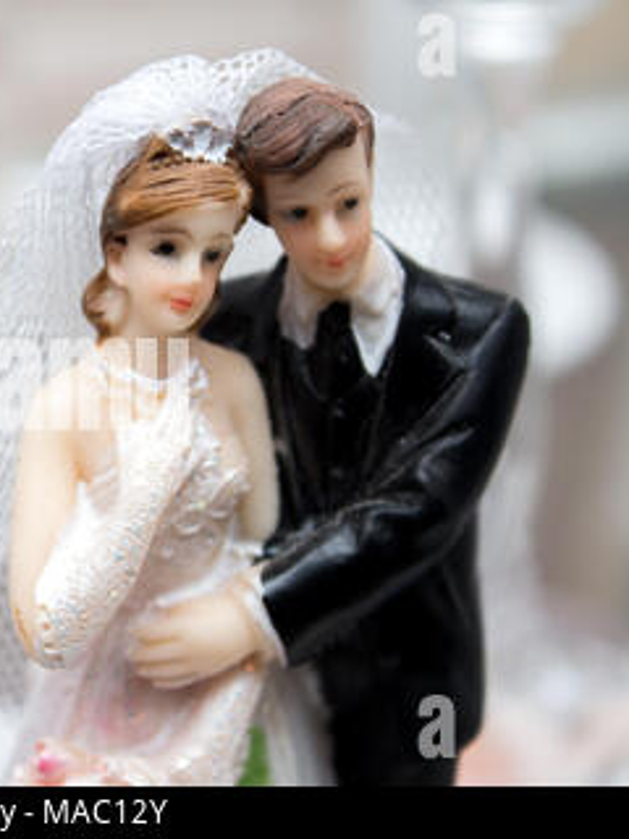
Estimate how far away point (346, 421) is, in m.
0.257
